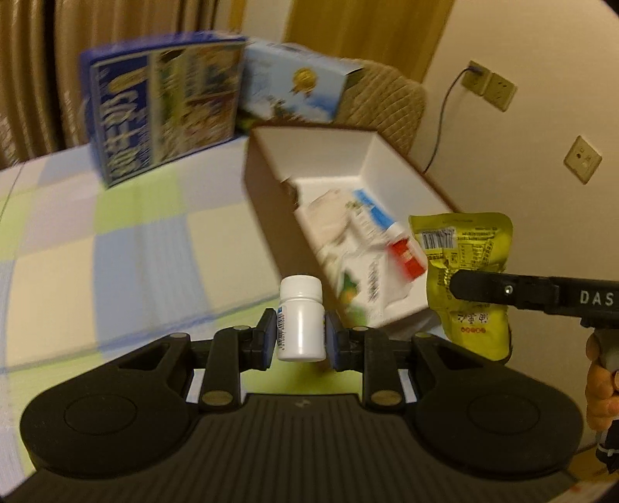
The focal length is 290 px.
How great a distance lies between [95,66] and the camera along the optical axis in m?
0.252

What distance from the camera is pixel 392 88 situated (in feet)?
2.326

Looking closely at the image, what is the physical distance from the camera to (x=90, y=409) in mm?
45

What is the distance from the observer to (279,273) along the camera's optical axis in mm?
365

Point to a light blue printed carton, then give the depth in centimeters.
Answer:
[294, 85], 48.0 centimeters

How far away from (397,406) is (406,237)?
15.99 inches

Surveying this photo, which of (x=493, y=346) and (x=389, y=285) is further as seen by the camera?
(x=389, y=285)

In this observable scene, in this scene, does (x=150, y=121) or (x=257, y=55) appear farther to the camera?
(x=257, y=55)

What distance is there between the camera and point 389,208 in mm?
510

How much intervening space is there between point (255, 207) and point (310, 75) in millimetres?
264

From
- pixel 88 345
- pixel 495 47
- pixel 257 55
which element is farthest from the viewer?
pixel 495 47

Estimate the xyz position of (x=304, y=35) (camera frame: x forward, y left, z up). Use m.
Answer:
(0.539, -0.004, 0.485)

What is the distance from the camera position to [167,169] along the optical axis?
1.536ft

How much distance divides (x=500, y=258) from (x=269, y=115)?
0.511 metres

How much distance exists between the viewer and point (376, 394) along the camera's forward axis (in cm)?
6.2

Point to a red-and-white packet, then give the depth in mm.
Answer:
[406,255], 418 mm

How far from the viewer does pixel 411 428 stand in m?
0.050

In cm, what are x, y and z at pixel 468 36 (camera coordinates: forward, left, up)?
(58.6, -49.6, 62.6)

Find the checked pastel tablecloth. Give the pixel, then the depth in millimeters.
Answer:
(128, 248), 342 millimeters

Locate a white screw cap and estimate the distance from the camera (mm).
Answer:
(301, 288), 158 mm

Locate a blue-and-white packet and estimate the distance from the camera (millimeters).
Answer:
[373,209], 502 millimeters

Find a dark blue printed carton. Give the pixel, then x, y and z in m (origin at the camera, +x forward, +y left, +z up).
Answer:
(163, 105), at (0.387, 0.224, 0.226)

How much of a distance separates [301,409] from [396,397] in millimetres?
23
